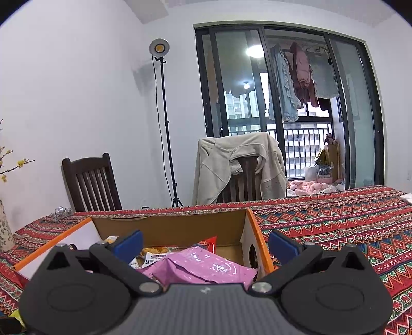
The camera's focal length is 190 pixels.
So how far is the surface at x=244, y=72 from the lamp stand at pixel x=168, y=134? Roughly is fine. About 1.1 m
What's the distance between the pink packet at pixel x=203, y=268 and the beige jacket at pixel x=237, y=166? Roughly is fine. About 1.0 m
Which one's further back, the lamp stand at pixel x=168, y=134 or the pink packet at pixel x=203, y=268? The lamp stand
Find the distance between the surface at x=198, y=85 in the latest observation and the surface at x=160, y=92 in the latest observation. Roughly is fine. About 0.4 m
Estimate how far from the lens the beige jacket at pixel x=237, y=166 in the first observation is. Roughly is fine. About 1.1 m
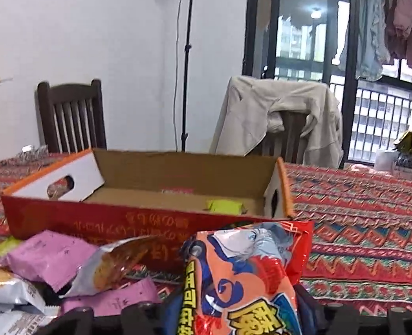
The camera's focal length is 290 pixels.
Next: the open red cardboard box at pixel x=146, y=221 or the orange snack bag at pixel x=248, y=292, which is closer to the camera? The orange snack bag
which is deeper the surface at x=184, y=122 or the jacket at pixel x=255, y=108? The surface at x=184, y=122
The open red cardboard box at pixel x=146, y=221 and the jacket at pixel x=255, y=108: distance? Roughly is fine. About 1.0 m
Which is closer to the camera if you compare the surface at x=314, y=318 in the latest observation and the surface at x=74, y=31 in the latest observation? The surface at x=314, y=318 in the latest observation
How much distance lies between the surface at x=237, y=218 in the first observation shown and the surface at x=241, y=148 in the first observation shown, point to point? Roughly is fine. About 0.8 m
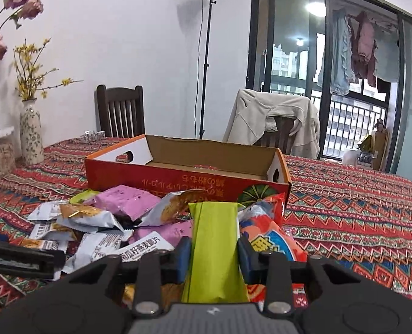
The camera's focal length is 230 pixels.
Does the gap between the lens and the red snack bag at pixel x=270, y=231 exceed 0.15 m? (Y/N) Y
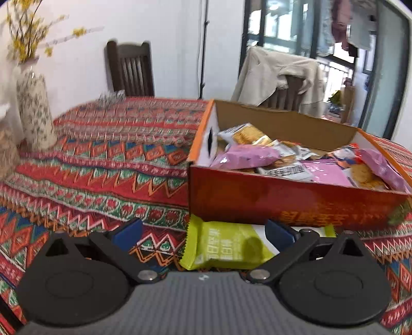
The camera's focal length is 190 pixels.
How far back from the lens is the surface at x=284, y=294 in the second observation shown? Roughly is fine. About 0.1 m
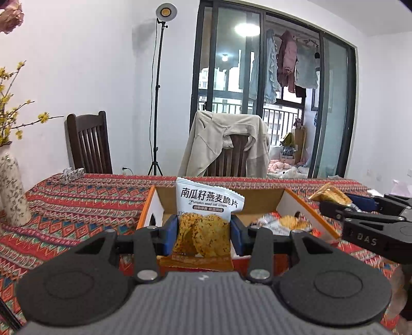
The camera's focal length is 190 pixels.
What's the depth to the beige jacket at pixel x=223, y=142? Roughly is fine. About 1.2 m
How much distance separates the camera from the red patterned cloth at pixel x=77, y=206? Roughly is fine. About 0.4 m
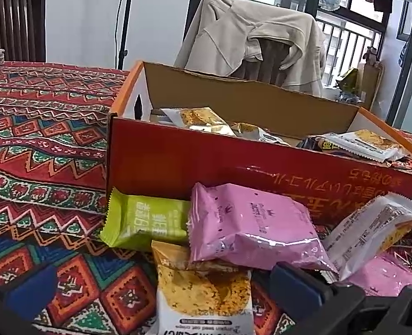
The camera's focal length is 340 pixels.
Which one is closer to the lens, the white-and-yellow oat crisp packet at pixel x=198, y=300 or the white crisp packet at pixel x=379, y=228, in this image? The white-and-yellow oat crisp packet
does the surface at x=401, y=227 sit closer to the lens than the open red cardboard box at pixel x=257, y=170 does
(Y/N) Y
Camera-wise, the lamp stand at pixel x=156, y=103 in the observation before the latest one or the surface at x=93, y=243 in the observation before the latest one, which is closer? The surface at x=93, y=243 in the observation before the latest one
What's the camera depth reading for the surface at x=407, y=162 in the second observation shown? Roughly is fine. About 3.1 m
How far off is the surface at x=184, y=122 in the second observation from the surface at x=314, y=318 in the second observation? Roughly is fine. About 1.8 m
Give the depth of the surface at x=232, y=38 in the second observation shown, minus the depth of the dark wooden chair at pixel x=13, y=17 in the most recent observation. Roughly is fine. 1.1 m
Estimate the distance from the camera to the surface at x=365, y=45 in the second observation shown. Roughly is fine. About 2.1 m
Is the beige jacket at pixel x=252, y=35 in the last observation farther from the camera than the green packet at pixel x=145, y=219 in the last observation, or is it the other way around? The beige jacket
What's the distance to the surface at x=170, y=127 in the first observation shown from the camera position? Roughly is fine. About 1.7 m
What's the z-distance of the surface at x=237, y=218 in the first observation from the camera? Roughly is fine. About 0.3 m
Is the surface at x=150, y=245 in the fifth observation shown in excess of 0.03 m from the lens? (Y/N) Y
